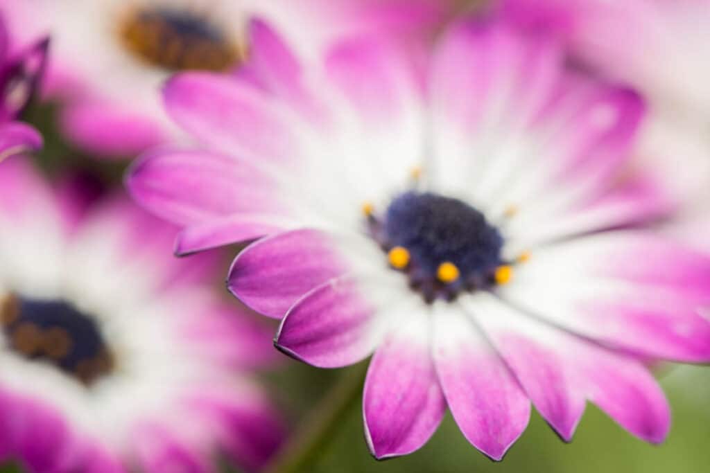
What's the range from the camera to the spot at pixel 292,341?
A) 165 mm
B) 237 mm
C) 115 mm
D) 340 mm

C

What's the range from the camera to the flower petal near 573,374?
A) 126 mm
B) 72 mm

A

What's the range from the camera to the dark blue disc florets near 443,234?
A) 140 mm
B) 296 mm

A

